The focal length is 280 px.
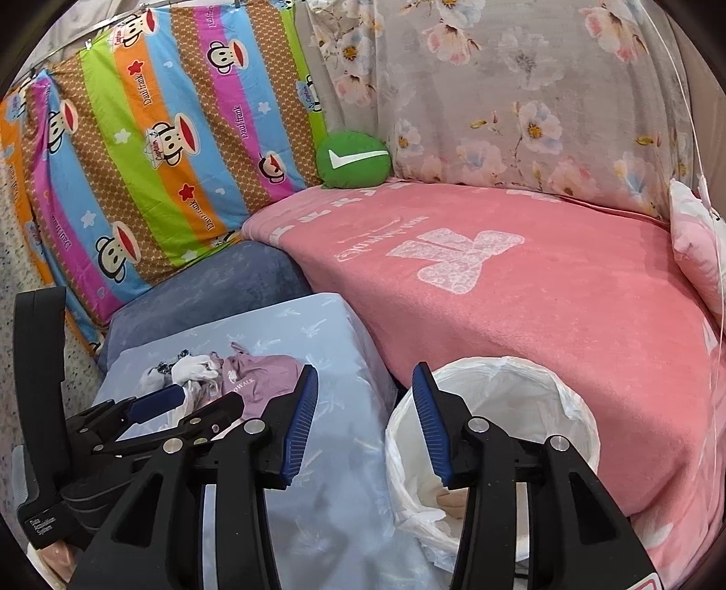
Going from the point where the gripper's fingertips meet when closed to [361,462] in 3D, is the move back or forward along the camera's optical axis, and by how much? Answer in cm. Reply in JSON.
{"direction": "forward", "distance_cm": 14.8}

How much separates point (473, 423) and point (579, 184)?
931mm

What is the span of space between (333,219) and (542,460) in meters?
0.864

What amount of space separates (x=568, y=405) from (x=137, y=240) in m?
1.263

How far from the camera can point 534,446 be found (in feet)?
0.234

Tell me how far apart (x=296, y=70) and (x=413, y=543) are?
60.07 inches

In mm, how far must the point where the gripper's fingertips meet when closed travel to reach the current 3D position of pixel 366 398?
245

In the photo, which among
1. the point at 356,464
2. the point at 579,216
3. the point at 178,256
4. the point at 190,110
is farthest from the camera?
the point at 178,256

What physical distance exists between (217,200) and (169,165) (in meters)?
0.262

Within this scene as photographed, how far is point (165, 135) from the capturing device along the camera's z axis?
68.4 centimetres

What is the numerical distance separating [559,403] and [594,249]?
386 mm

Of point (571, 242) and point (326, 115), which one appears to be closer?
point (571, 242)

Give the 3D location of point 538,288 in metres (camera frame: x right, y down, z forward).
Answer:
(0.286, -0.028, 0.399)

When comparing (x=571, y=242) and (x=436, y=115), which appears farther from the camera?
(x=436, y=115)

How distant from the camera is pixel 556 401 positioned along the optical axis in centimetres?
28.2

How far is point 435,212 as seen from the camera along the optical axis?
754 millimetres

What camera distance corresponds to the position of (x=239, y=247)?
1.044 metres

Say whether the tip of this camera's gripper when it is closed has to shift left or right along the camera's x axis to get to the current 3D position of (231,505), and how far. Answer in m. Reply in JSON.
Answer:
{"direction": "left", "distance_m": 0.033}

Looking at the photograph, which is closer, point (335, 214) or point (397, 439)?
point (397, 439)

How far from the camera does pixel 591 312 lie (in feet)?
1.065

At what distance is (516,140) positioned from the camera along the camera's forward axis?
0.704 meters

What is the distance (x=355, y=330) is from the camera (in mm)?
495

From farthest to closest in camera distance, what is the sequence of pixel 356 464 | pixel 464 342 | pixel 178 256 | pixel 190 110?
pixel 178 256 → pixel 190 110 → pixel 464 342 → pixel 356 464

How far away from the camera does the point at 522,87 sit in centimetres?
55.6

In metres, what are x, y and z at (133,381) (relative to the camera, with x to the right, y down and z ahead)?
(-0.520, 0.170, 0.454)

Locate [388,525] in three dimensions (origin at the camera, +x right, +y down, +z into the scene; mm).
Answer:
(22, 213, 210)

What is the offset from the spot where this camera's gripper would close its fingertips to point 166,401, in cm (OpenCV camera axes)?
(-15.8, 4.0, 4.3)
